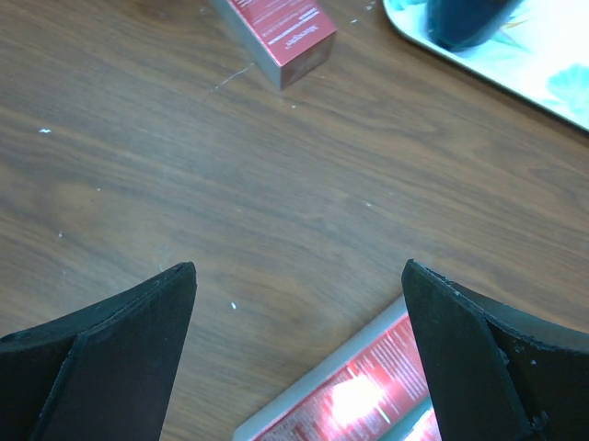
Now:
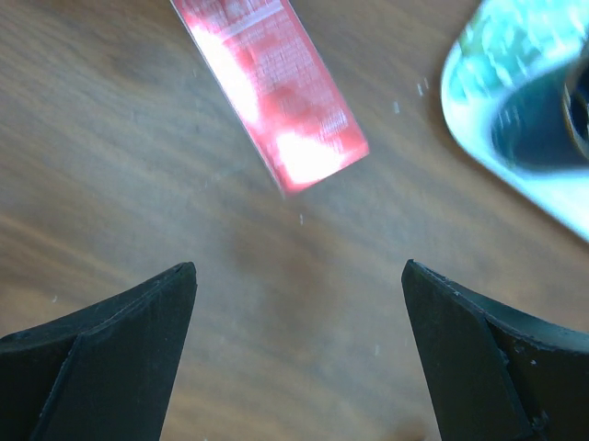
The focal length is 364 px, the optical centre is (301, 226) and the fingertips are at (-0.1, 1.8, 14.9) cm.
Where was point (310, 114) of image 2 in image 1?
[290, 9]
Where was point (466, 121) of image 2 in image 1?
[407, 21]
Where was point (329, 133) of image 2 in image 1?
[305, 20]
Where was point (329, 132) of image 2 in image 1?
[306, 19]
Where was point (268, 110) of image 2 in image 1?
[259, 7]
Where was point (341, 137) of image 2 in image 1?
[315, 21]
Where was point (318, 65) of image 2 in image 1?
out of view
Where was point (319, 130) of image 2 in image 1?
[298, 17]
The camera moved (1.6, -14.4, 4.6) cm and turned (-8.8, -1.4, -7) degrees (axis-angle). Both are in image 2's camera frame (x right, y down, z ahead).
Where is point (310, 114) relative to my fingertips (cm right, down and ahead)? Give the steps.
Match in image 1: (290, 9)
Lens distortion: small
Without the rotation = (290, 9) rotated by (8.8, 1.4, 7) degrees = (331, -74)
Parallax in y = -74 - 114 = -188 px
Pixels from centre = -74 - 226 = -300 px
Depth = (focal length * move down - pixels from centre * move ahead) / parallax = (364 * (-14.4) - (-300) * 4.6) / (-188) = (-5241.6 - (-1380)) / (-188) = -3861.6 / (-188) = 20.5 cm
Right of the camera = (x - centre x) * depth / focal length = (310 - 301) * 20.5 / 364 = 0.5 cm
Down from the camera = (y - centre y) * depth / focal length = (114 - 226) * 20.5 / 364 = -6.3 cm
Offset = (right, down, depth) - fingertips = (0.5, -6.3, 20.5) - (-0.1, 1.8, 14.9) = (0.6, -8.1, 5.6) cm
Is that point where the fingertips would close? no
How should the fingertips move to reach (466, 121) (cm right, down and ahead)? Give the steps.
Match in image 1: (407, 21)
Lens distortion: small
Without the rotation = (407, 21) rotated by (8.8, 1.4, 7) degrees = (459, -45)
Parallax in y = -45 - 121 = -166 px
Pixels from centre = -45 - 226 = -271 px
Depth = (focal length * move down - pixels from centre * move ahead) / parallax = (364 * (-14.4) - (-271) * 4.6) / (-166) = (-5241.6 - (-1246.6)) / (-166) = -3995 / (-166) = 24.1 cm
Right of the camera = (x - centre x) * depth / focal length = (466 - 301) * 24.1 / 364 = 10.9 cm
Down from the camera = (y - centre y) * depth / focal length = (121 - 226) * 24.1 / 364 = -7.0 cm
Offset = (right, down, depth) - fingertips = (10.9, -7.0, 24.1) - (-0.1, 1.8, 14.9) = (11.0, -8.8, 9.2) cm
Is that point where the fingertips would close? no
